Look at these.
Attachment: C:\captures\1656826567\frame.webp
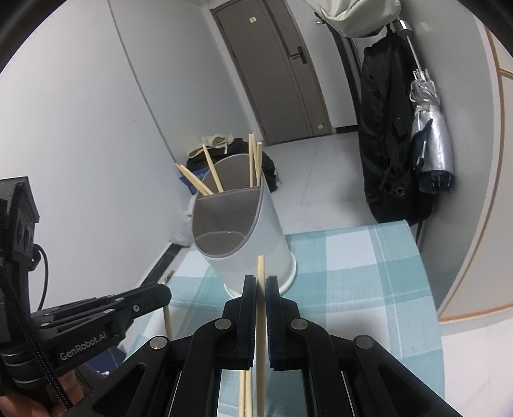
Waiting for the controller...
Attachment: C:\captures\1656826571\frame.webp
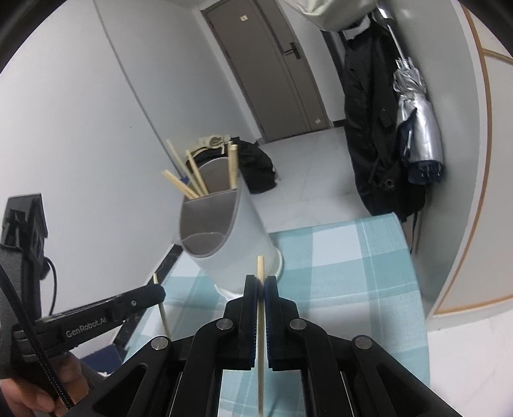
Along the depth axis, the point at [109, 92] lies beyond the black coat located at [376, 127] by 58 centimeters.
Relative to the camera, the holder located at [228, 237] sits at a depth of 23 centimeters.
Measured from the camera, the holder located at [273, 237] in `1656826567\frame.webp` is 25 centimeters away.
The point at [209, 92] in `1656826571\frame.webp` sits 183 centimeters from the camera.
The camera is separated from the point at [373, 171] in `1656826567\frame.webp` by 40 centimeters.
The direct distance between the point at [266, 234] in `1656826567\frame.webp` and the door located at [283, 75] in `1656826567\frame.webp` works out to 236 centimeters.
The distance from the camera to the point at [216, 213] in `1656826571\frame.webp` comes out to 28 centimeters.
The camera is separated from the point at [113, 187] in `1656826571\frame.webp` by 95 centimeters.
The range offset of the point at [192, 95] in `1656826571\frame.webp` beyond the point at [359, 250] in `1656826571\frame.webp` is 133 centimeters.
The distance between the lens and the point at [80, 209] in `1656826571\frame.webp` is 76 centimeters.
